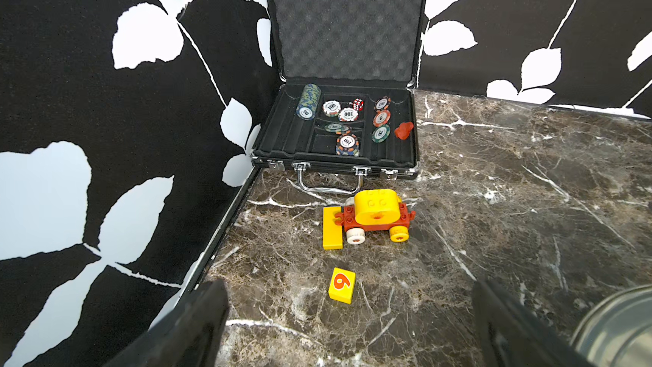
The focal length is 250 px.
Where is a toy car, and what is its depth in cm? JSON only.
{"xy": [375, 211], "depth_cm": 33.9}
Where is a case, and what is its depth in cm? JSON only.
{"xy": [347, 12], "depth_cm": 48.9}
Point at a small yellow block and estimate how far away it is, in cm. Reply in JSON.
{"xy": [343, 277], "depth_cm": 32.1}
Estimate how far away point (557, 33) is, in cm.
48.4
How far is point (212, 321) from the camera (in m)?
0.085
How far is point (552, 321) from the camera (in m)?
0.311
